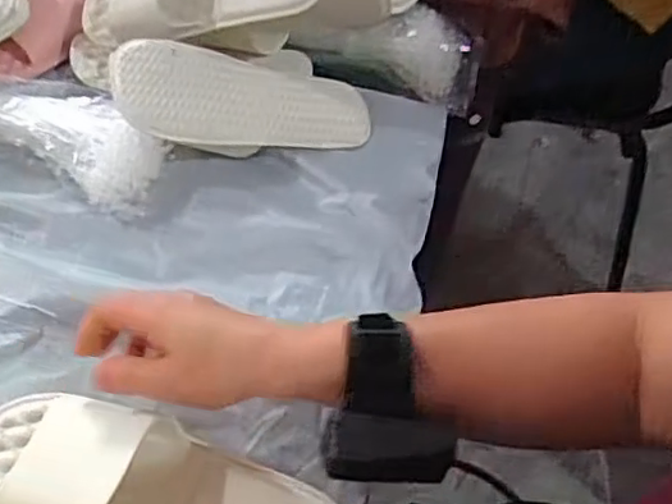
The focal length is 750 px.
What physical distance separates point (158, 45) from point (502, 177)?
1207 mm

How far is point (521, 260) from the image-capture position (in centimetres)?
170.7

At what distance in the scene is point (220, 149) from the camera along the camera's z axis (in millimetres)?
643

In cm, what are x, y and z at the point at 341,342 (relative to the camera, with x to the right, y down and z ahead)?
(0.1, 5.2, 43.7)

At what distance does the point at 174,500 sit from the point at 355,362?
0.144 m

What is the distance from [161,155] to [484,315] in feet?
1.005

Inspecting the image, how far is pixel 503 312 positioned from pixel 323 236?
0.188m

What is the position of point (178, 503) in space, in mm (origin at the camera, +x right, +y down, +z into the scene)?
(-98, 154, 455)

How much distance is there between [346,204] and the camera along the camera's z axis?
0.633m

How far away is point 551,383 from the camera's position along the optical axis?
0.448 m

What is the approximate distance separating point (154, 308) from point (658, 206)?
1.595 meters

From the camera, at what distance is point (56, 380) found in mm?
510

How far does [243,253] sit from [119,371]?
0.176 meters

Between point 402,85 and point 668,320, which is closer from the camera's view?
point 668,320

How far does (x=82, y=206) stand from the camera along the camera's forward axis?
0.606 m

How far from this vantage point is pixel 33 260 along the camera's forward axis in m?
0.565

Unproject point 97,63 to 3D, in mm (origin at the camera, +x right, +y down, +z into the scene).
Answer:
(-234, -185, 711)

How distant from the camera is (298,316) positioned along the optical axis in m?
0.573

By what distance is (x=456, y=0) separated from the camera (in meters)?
0.753

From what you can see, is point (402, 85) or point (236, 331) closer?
point (236, 331)
